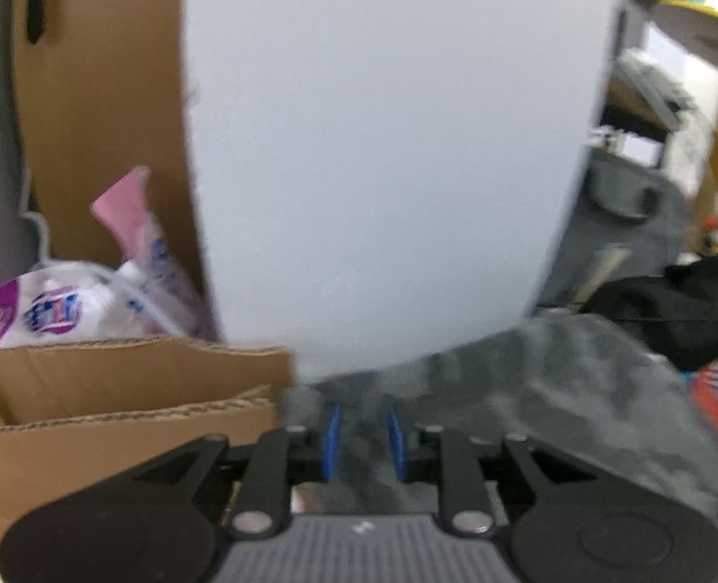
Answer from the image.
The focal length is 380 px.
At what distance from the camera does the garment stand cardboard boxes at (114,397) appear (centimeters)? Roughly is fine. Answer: 17
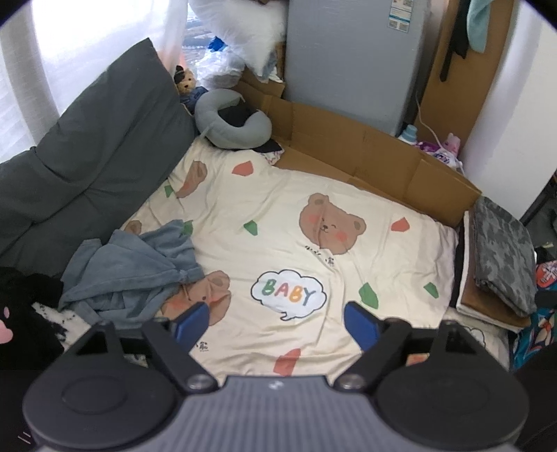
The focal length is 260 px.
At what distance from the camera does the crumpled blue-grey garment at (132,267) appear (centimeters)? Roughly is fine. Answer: 57
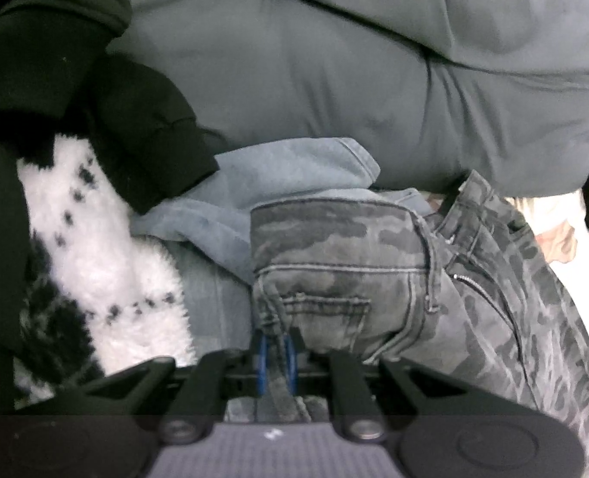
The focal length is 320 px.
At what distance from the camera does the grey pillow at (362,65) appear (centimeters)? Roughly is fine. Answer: 25
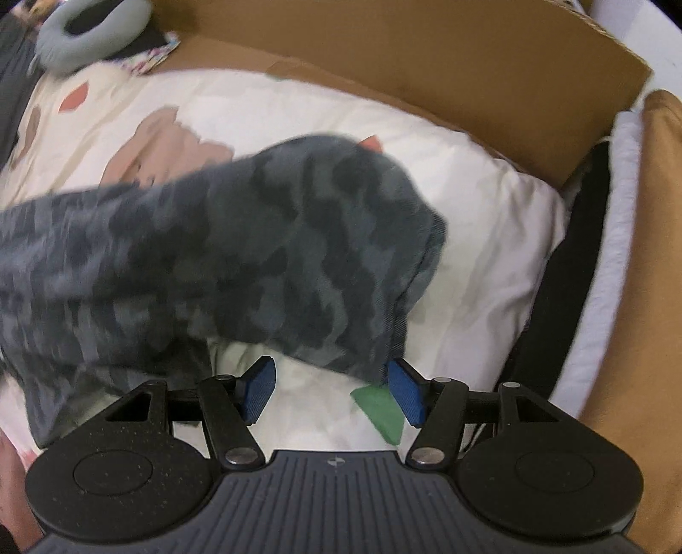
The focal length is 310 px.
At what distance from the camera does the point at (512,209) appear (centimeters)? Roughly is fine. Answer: 25
